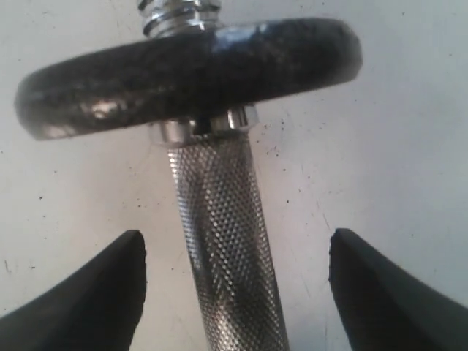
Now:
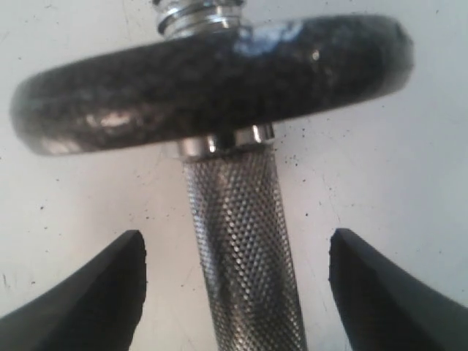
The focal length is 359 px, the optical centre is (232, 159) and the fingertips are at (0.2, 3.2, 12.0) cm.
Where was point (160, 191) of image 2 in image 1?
[151, 181]
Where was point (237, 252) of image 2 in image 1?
[216, 227]
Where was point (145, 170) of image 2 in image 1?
[136, 161]
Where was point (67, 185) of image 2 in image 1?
[65, 176]
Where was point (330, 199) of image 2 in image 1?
[309, 187]
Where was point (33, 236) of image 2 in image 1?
[32, 224]
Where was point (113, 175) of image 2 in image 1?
[107, 167]
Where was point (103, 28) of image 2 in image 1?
[96, 31]
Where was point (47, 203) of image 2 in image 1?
[46, 193]
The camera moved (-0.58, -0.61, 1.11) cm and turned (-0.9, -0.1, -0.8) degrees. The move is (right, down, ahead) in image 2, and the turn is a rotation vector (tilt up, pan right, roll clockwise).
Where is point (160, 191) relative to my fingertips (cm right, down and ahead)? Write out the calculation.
Match in image 1: (151, 181)
Lens distortion: small
Without the rotation = (151, 181) rotated by (0.9, 0.1, 0.8) degrees = (151, 174)
Shift in y = 174 − 191 = -17 px
Pixels from centre = 174 − 159 = 15 px
Depth = (focal length × move down − pixels from centre × move ahead) ÷ shift = (359 × (-0.61) − 15 × 1.11) ÷ (-17) = (-218.99 − 16.65) ÷ (-17) = -235.64 ÷ (-17) = 13.9 cm
Right of the camera = (x − centre x) × depth ÷ focal length = (160 − 232) × 13.9 ÷ 359 = -2.8 cm
Down from the camera = (y − centre y) × depth ÷ focal length = (191 − 159) × 13.9 ÷ 359 = 1.2 cm
From the fingertips = (right, down, depth) − fingertips = (-2.8, 1.2, 13.9) − (0.2, 3.2, 12.0) = (-3.0, -2.0, 1.9) cm
Between the fingers? no
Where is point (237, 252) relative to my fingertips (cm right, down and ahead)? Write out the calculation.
Match in image 1: (216, 227)
Lens distortion: small
Without the rotation = (216, 227) rotated by (0.9, 0.1, 0.8) degrees = (216, 221)
Shift in y = 221 − 252 = -31 px
Pixels from centre = 221 − 159 = 62 px
Depth = (focal length × move down − pixels from centre × move ahead) ÷ shift = (359 × (-0.61) − 62 × 1.11) ÷ (-31) = (-218.99 − 68.82) ÷ (-31) = -287.81 ÷ (-31) = 9.3 cm
Right of the camera = (x − centre x) × depth ÷ focal length = (237 − 232) × 9.3 ÷ 359 = 0.1 cm
Down from the camera = (y − centre y) × depth ÷ focal length = (252 − 159) × 9.3 ÷ 359 = 2.4 cm
From the fingertips = (right, down, depth) − fingertips = (0.1, 2.4, 9.3) − (0.2, 3.2, 12.0) = (-0.1, -0.8, -2.7) cm
Between the fingers? maybe
